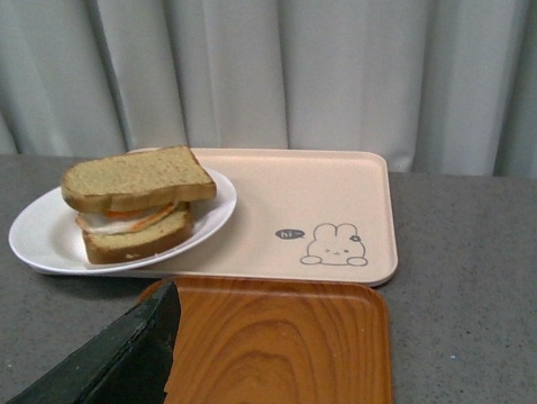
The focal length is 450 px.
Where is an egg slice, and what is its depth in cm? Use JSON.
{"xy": [109, 222], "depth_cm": 43.6}
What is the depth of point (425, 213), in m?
0.54
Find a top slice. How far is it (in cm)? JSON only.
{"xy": [136, 180], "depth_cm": 44.4}
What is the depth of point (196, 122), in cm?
64.1
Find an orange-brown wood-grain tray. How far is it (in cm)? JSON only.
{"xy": [281, 370], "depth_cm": 34.7}
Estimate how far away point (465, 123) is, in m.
0.60
